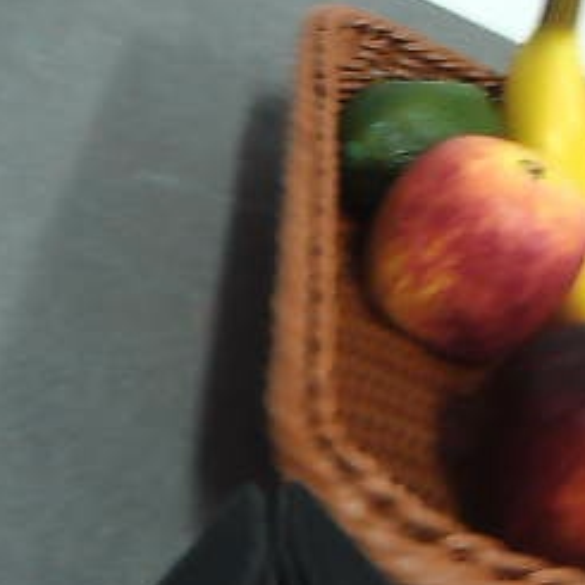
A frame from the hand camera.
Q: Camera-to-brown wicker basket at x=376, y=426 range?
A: It's about 0.327 metres away.
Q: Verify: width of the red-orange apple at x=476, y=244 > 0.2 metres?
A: no
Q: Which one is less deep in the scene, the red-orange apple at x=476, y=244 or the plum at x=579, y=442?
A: The plum is nearer the lens.
